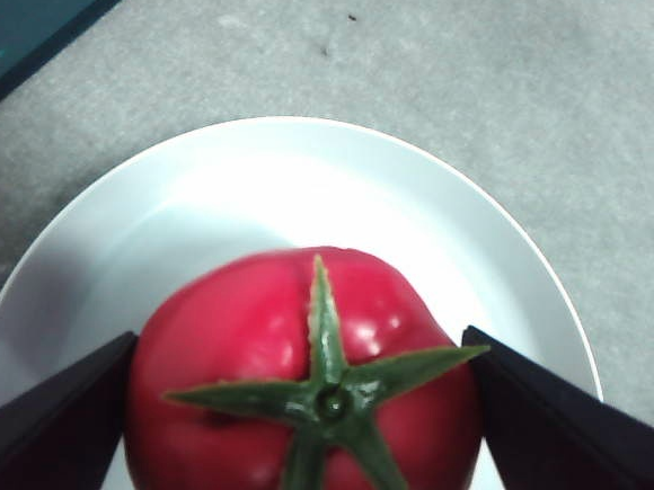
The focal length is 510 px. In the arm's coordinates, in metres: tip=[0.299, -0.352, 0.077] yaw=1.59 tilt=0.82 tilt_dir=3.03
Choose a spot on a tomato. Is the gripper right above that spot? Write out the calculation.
Tomato: at (305, 388)
Where the gripper would land: (305, 343)
Offset right in the image ≈ -0.003 m
Offset up in the image ≈ -0.014 m
Image right, in the arm's axes = (cos(yaw), sin(yaw)) = (cos(1.59), sin(1.59)) = (-0.019, 1.000)
Image up, in the arm's axes = (-sin(yaw), cos(yaw)) = (-1.000, -0.019)
Move = offset right × image right + offset up × image up = -0.003 × (-0.019, 1.000) + (-0.014) × (-1.000, -0.019) = (0.014, -0.003) m
New position = tip + move = (0.299, -0.352) + (0.014, -0.003) = (0.313, -0.355) m
Distance to move = √(0.014² + (-0.003)²) = 0.014 m
Lined up (within 0.02 m)? 0.014 < 0.02, so yes
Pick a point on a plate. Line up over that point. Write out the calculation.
Plate: at (158, 208)
Where the gripper would land: (305, 343)
Offset right in the image ≈ -0.045 m
Offset up in the image ≈ 0.051 m
Image right, in the arm's axes = (cos(yaw), sin(yaw)) = (cos(1.59), sin(1.59)) = (-0.019, 1.000)
Image up, in the arm's axes = (-sin(yaw), cos(yaw)) = (-1.000, -0.019)
Move = offset right × image right + offset up × image up = -0.045 × (-0.019, 1.000) + 0.051 × (-1.000, -0.019) = (-0.050, -0.046) m
New position = tip + move = (0.299, -0.352) + (-0.050, -0.046) = (0.249, -0.398) m
Distance to move = √((-0.050)² + (-0.046)²) = 0.068 m
Lined up already (within 0.02 m)? 0.068 ≥ 0.02, so no
